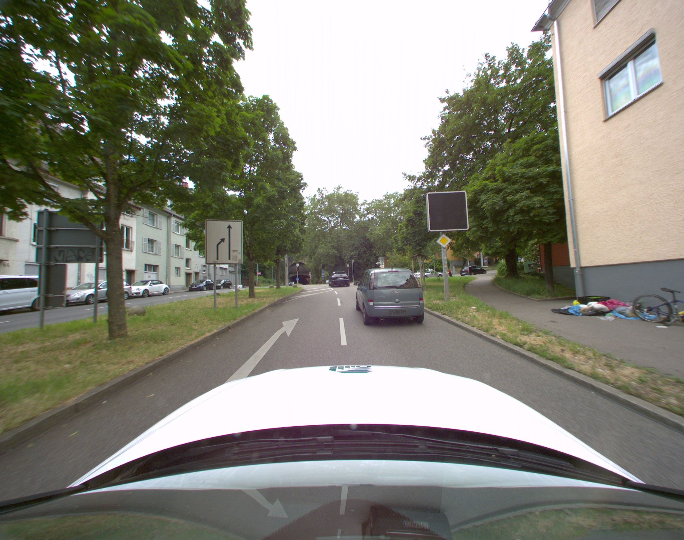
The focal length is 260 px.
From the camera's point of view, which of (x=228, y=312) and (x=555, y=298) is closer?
(x=228, y=312)

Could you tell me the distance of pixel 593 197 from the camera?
749 cm

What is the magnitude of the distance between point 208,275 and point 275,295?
3082 cm

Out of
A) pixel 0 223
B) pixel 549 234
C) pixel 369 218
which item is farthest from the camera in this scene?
pixel 369 218

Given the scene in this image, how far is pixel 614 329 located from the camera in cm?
528

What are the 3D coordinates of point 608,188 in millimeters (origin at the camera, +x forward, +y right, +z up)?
(7058, 7215, 2179)

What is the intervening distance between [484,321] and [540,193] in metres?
6.35

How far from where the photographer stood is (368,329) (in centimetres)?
665

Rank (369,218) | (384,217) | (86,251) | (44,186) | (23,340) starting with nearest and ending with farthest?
1. (44,186)
2. (23,340)
3. (86,251)
4. (384,217)
5. (369,218)

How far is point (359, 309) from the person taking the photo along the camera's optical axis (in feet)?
30.1

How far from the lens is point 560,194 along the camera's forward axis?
895 centimetres

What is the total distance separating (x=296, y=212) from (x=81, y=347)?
9.63 m

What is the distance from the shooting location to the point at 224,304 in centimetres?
1182

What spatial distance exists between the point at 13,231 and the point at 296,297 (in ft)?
57.6

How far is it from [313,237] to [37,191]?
4796cm

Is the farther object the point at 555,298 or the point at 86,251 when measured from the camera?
the point at 555,298

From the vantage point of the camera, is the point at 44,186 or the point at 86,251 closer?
the point at 44,186

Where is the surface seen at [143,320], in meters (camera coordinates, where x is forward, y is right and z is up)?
(7.53, -5.99, -1.50)

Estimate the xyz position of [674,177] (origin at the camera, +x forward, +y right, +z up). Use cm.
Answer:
(562, 719, 197)

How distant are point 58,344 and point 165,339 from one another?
1.95 m

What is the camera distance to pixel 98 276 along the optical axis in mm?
7627

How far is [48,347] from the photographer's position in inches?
194

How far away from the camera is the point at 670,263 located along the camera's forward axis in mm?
5781
